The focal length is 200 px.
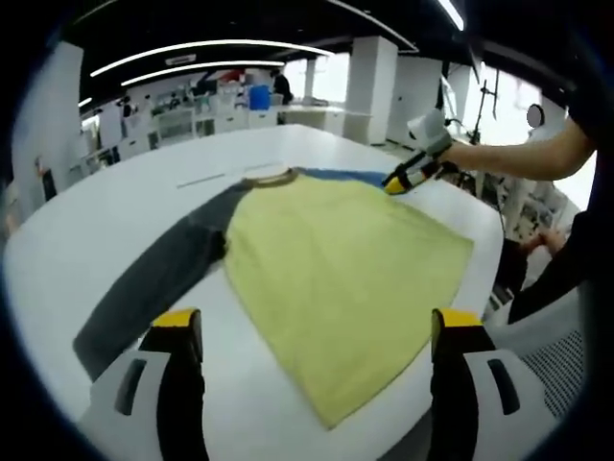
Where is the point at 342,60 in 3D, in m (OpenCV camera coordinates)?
(0.703, -4.333, 4.038)

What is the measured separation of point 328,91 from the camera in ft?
15.531

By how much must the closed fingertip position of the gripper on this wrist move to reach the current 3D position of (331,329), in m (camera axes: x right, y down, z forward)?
(0.018, 0.050, 0.055)

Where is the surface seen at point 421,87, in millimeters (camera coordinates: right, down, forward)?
(2480, -3212, 3463)

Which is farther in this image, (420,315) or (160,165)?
(160,165)

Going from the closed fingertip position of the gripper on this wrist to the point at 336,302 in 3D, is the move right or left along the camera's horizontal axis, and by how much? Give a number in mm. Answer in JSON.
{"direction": "right", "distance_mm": 25}

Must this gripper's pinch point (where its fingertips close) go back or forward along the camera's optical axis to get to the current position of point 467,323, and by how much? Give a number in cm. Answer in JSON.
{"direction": "back", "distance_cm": 5.4}

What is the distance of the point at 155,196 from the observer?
36.1 centimetres

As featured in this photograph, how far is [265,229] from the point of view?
0.295m

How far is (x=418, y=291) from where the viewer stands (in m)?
0.222

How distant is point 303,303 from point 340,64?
231.65 inches

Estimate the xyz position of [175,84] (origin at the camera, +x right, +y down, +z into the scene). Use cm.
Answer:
(-396.1, -397.2, 365.9)

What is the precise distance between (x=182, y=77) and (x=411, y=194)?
6.606 metres

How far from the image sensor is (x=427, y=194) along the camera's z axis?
1.529 feet

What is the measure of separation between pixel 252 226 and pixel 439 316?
27.0 cm

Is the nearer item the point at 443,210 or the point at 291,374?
the point at 291,374

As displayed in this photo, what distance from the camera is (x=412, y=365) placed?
14.6 centimetres

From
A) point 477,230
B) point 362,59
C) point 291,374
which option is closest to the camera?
point 291,374

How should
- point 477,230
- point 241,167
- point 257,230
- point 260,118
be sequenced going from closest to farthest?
point 257,230, point 477,230, point 241,167, point 260,118

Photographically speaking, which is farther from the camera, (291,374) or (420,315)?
(420,315)

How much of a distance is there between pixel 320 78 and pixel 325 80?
0.748 feet

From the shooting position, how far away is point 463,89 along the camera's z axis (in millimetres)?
2770

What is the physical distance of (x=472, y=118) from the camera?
2918 millimetres

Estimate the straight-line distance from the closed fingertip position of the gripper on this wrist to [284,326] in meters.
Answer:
0.077

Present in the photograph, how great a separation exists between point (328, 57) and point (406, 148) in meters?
3.394

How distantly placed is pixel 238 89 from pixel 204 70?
1.352 meters

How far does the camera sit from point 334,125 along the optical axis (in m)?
2.952
